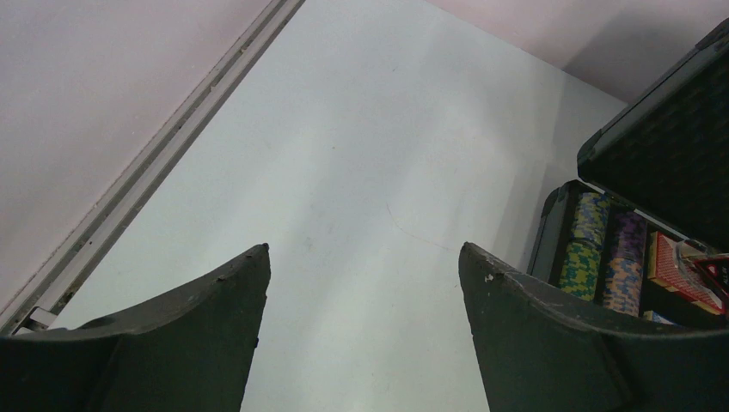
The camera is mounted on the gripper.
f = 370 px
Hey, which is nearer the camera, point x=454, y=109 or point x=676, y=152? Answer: point x=676, y=152
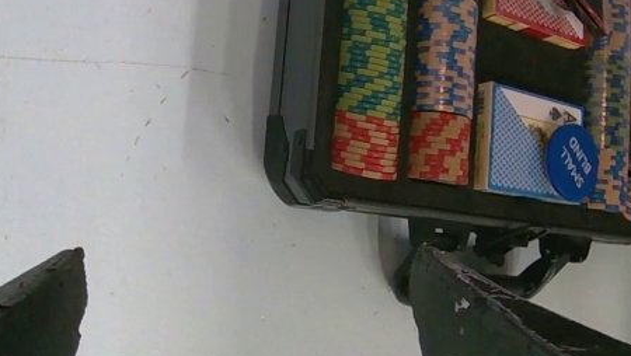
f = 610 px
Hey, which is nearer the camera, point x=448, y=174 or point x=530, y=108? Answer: point x=448, y=174
